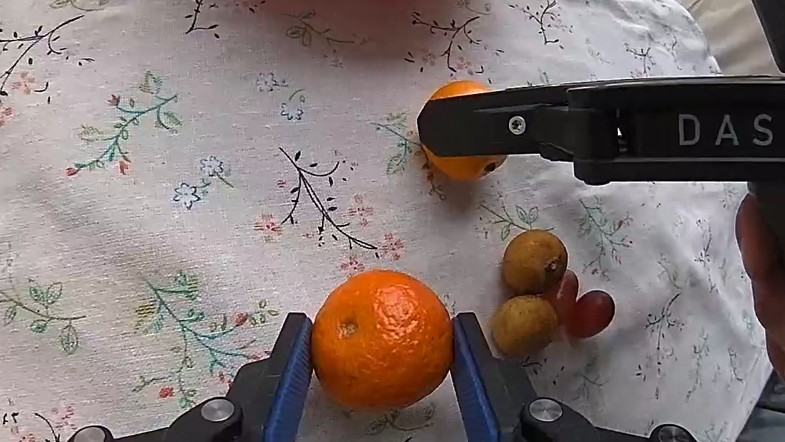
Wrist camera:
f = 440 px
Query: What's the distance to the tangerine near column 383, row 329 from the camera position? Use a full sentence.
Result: Relative to the camera, the tangerine near column 383, row 329 sits at a depth of 106mm.
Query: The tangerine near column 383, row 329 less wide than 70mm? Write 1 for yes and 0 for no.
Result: 1
